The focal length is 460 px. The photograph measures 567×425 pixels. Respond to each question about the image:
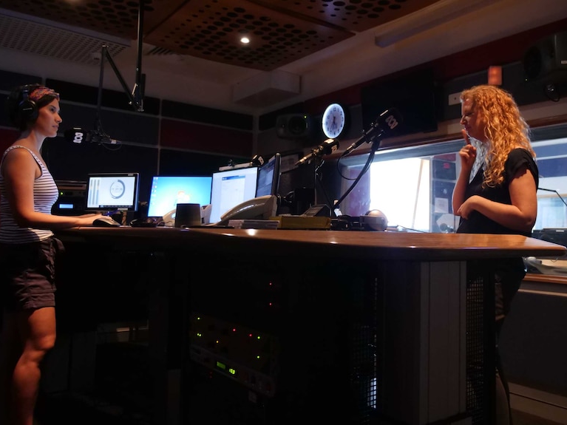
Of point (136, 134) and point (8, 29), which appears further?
point (136, 134)

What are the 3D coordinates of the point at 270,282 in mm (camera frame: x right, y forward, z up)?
(-31, 1124, -173)

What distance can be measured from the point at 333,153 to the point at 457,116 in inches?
47.5

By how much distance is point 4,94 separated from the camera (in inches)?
152

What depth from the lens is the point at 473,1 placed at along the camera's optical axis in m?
2.94

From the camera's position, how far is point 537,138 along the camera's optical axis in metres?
2.88

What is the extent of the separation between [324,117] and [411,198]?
1042mm

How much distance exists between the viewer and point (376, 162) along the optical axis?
413cm

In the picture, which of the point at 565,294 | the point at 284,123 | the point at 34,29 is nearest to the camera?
the point at 565,294

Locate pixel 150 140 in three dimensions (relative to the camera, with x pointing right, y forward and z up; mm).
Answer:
(-1338, 4573, 728)

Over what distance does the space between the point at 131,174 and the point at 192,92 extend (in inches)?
72.5

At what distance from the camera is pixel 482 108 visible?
1.89 metres

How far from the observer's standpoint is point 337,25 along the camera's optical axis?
2774 mm

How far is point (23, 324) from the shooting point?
5.37 feet

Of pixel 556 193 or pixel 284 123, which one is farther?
pixel 284 123

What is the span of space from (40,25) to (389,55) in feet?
8.67

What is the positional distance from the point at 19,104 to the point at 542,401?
119 inches

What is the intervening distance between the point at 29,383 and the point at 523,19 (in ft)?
10.5

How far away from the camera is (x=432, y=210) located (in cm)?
379

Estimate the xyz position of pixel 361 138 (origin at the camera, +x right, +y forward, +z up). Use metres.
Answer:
(0.33, 1.93, 0.31)

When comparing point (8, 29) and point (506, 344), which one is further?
point (8, 29)

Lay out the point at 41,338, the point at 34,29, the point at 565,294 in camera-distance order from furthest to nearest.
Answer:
the point at 34,29
the point at 565,294
the point at 41,338

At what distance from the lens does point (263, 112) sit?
5.16 m
